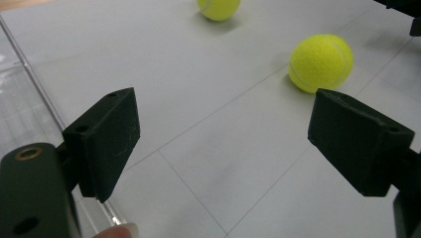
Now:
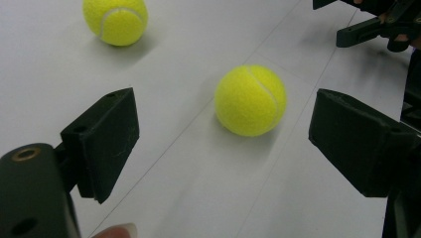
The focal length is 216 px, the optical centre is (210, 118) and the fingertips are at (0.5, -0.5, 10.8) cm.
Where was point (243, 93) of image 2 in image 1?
[318, 49]
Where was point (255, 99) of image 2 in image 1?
[328, 54]
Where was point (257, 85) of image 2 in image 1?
[331, 44]
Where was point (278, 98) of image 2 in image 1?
[347, 57]
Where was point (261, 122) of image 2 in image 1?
[330, 74]
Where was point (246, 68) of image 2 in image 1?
[323, 34]
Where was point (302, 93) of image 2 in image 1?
[363, 78]
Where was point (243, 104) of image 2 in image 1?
[317, 57]
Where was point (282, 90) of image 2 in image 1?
[351, 54]
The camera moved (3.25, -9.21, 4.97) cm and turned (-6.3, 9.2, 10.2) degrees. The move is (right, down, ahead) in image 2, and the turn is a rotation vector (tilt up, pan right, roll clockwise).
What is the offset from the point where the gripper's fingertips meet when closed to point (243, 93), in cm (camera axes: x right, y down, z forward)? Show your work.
Same point in image 1: (318, 49)
Lens distortion: small
Corrected for the turn = (318, 49) rotated by (6.3, -9.2, -10.2) degrees = (266, 12)
Shift in y = 12 - 93 = -81 px
Pixels from centre = 12 - 118 = -106 px
Depth = (focal length × move down - pixels from centre × move ahead) / shift = (216 × (-9.21) - (-106) × 4.97) / (-81) = (-1989.36 - (-526.82)) / (-81) = -1462.54 / (-81) = 18.1 cm
Right of the camera = (x - centre x) × depth / focal length = (243 - 210) × 18.1 / 216 = 2.8 cm
Down from the camera = (y - centre y) × depth / focal length = (93 - 118) × 18.1 / 216 = -2.1 cm
Offset = (right, down, depth) - fingertips = (2.8, -2.1, 18.1) - (0.5, -0.5, 10.8) = (2.3, -1.6, 7.3) cm
Between the fingers? no
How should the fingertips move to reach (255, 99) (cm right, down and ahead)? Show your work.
Same point in image 1: (328, 54)
Lens distortion: small
Corrected for the turn = (328, 54) rotated by (6.3, -9.2, -10.2) degrees = (276, 16)
Shift in y = 16 - 99 = -83 px
Pixels from centre = 16 - 118 = -102 px
Depth = (focal length × move down - pixels from centre × move ahead) / shift = (216 × (-9.21) - (-102) × 4.97) / (-83) = (-1989.36 - (-506.94)) / (-83) = -1482.42 / (-83) = 17.9 cm
Right of the camera = (x - centre x) × depth / focal length = (255 - 210) × 17.9 / 216 = 3.7 cm
Down from the camera = (y - centre y) × depth / focal length = (99 - 118) × 17.9 / 216 = -1.6 cm
Offset = (right, down, depth) - fingertips = (3.7, -1.6, 17.9) - (0.5, -0.5, 10.8) = (3.2, -1.1, 7.1) cm
Between the fingers? no
